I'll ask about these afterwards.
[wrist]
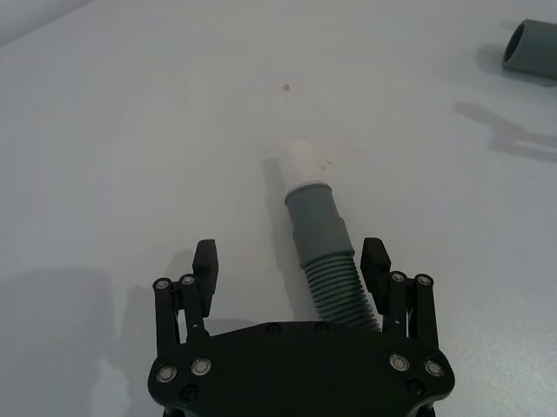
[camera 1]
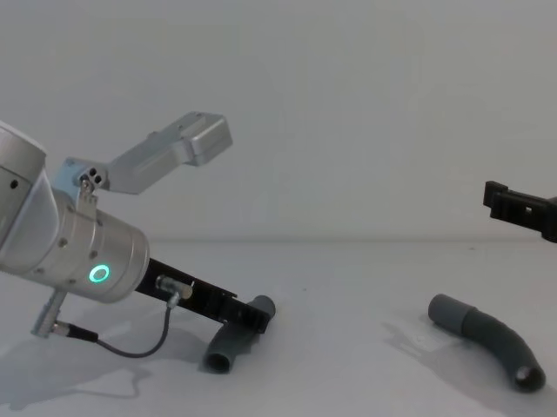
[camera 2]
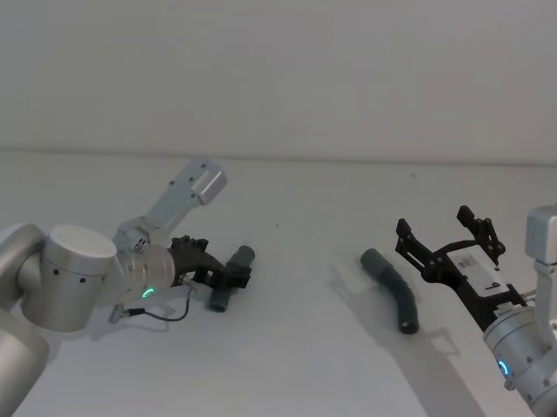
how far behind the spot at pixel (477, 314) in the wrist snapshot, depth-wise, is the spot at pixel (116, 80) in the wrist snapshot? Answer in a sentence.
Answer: The spot at pixel (116, 80) in the wrist snapshot is farther by 0.050 metres.
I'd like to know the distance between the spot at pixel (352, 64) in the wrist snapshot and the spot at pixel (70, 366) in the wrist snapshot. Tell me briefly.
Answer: approx 0.246 metres
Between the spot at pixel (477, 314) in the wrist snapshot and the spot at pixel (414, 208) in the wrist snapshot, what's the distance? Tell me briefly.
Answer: Roughly 0.065 metres in a straight line.
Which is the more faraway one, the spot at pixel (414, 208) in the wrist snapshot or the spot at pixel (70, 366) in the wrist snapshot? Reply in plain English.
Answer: The spot at pixel (414, 208) in the wrist snapshot, by depth.
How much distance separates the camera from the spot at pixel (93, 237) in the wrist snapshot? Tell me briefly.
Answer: Looks like 0.181 metres.
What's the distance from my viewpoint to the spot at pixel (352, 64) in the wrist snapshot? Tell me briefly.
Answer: 0.242 metres.
